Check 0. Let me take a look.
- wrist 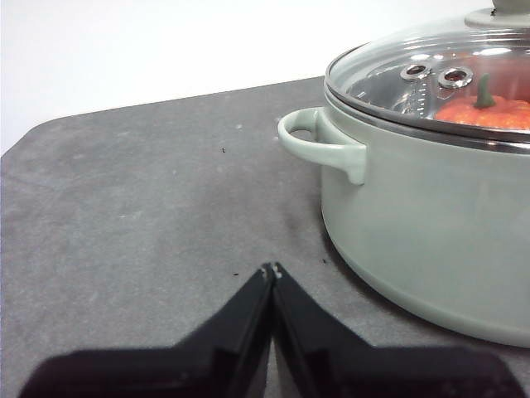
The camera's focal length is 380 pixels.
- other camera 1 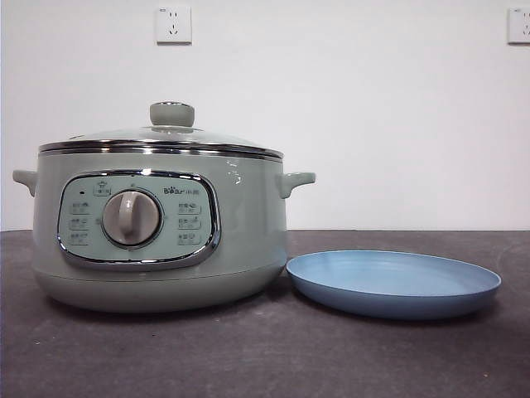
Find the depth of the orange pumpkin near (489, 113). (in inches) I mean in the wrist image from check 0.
10.1
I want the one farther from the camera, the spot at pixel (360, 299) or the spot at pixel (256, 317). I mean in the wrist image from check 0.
spot at pixel (360, 299)
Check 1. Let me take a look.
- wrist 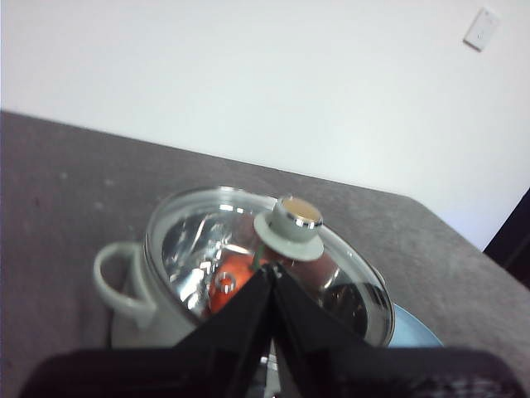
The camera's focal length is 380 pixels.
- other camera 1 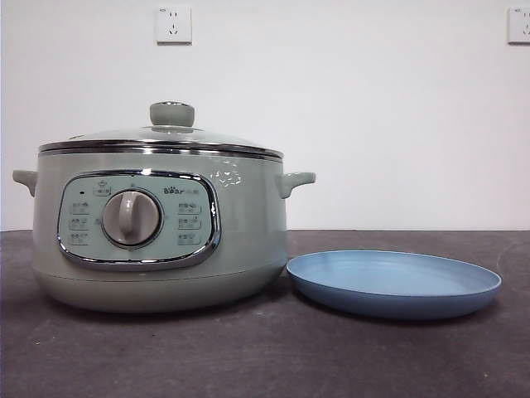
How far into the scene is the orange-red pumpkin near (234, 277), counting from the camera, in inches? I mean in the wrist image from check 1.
14.6
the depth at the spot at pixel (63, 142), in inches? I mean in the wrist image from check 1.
25.9
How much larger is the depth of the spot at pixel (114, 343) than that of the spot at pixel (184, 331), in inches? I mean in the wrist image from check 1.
2.7
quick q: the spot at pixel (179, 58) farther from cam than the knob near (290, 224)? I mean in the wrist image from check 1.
Yep.
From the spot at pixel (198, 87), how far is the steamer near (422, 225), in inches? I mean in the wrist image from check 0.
24.6
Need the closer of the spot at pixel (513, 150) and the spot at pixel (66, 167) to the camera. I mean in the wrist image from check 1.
spot at pixel (66, 167)
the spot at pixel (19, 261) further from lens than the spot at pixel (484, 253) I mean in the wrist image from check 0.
Yep.
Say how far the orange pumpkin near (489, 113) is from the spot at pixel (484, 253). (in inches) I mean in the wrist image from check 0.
4.9
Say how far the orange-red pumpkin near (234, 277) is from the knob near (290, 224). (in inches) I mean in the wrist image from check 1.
3.7
